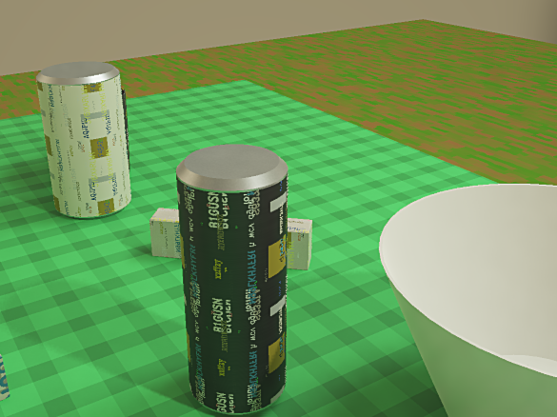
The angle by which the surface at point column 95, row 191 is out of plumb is 0°.
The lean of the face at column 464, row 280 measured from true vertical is 24°.
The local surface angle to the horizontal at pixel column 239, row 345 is 90°.
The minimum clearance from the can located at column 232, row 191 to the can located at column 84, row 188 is 0.212 metres.
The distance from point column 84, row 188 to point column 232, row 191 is 0.284 metres.
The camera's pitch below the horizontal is 26°.
